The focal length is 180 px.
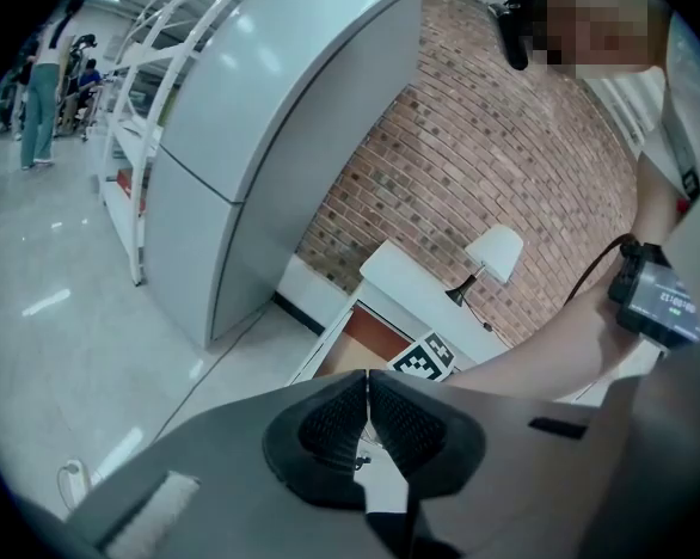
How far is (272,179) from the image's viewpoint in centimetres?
46.1

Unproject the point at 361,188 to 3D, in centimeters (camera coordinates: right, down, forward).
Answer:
(5.3, -46.4, 85.6)

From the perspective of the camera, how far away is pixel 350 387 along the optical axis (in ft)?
0.281

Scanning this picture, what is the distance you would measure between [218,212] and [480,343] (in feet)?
2.734

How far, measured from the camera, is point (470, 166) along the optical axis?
0.680 meters

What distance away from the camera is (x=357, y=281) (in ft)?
3.354

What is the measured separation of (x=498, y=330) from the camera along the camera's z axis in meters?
0.887

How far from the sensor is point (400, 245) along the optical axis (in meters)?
0.897

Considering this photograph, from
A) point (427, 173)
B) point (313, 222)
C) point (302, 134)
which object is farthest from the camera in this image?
point (313, 222)

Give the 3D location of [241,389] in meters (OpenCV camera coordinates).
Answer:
(-0.479, 0.478, 0.657)

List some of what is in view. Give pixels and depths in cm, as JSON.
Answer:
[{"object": "lamp", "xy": [492, 253], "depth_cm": 55.0}]

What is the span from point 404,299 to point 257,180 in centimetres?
46.7

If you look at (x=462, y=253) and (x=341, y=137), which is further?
(x=462, y=253)

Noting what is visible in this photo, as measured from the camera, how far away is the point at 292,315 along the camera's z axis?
1.142 metres

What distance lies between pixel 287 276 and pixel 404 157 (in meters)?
0.923

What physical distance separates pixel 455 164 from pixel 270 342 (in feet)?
4.336

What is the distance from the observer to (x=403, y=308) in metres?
0.414

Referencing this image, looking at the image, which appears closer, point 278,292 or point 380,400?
point 380,400
